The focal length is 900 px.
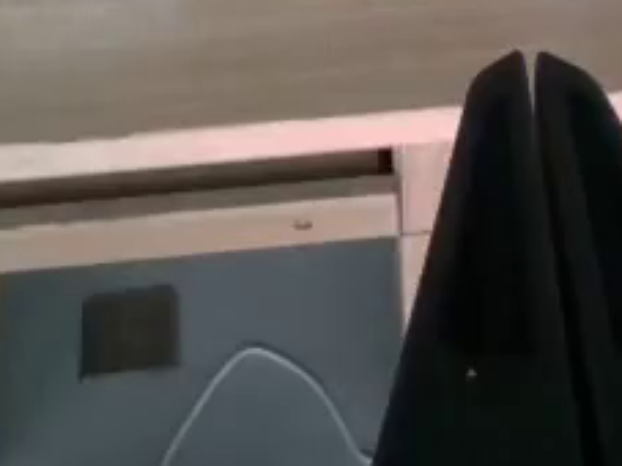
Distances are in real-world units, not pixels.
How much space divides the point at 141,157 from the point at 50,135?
4.2 cm

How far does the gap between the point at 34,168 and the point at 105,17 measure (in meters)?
0.09

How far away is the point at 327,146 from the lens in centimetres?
45.0

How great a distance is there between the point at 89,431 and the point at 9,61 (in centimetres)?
78.1

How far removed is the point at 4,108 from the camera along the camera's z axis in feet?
1.49

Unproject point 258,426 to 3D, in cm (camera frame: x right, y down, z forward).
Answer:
(-5.7, 23.3, 115.6)

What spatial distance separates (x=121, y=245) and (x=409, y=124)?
23.3cm

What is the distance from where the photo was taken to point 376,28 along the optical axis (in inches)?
18.20

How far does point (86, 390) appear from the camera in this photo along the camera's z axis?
1.19m

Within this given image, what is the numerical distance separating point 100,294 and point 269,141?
32.59 inches

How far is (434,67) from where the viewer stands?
44.8 centimetres

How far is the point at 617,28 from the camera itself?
45.1 cm

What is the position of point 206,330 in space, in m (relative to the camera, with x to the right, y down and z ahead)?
(-0.127, 0.122, 1.217)

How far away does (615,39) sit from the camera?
1.467 ft

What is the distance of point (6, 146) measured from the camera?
44.3 centimetres

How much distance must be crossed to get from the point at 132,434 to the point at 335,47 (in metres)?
0.81

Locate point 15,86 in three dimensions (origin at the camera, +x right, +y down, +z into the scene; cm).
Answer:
(-14.1, -7.3, 45.9)

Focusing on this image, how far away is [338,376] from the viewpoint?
3.872 ft
